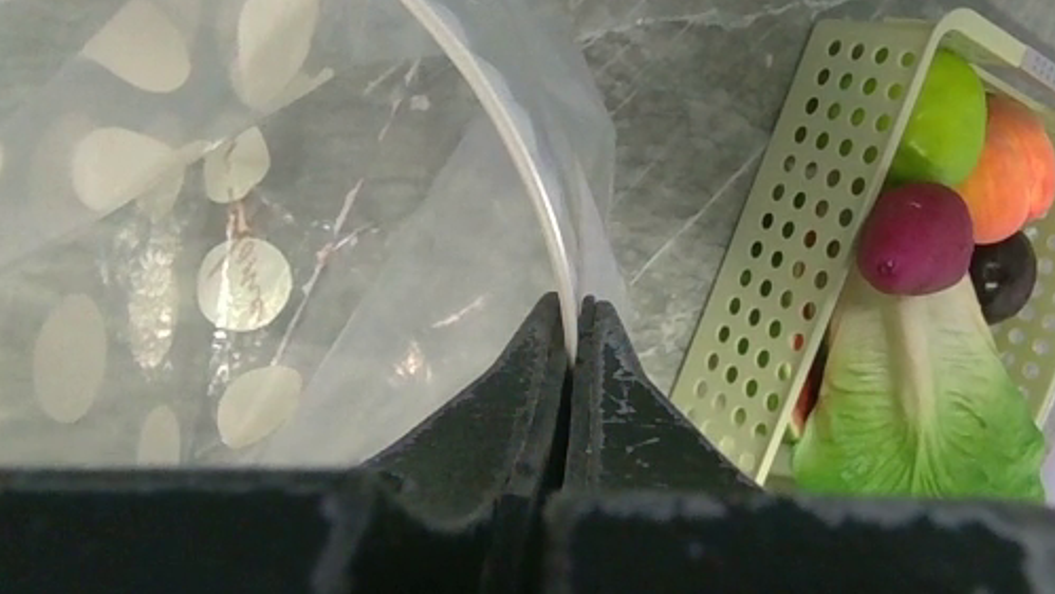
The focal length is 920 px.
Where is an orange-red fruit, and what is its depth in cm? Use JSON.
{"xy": [1018, 170], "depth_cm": 46.2}
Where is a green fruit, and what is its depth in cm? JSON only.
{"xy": [944, 117], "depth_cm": 41.0}
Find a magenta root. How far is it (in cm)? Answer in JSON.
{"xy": [916, 235], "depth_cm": 35.2}
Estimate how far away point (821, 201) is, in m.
0.420
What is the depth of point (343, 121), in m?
0.354
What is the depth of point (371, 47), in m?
0.350
